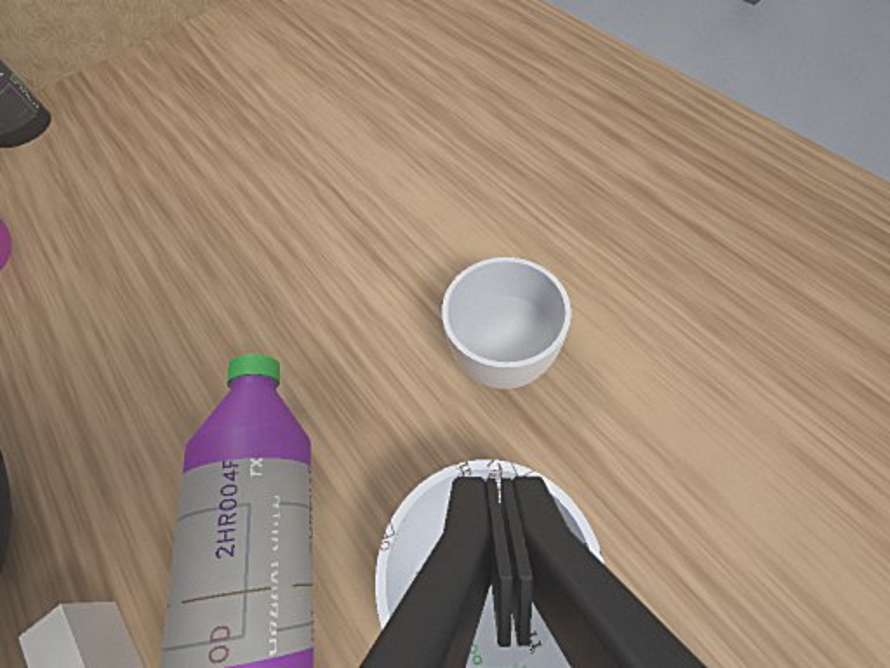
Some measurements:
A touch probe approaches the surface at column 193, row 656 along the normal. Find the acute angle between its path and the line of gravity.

9°

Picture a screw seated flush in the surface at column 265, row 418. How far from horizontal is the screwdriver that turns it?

43°

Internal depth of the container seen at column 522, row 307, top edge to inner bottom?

0.04 m

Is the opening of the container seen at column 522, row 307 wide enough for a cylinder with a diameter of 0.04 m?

yes

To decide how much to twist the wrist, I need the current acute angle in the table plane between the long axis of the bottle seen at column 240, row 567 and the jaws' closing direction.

82°

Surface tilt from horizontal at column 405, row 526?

83°

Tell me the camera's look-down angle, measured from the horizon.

62°

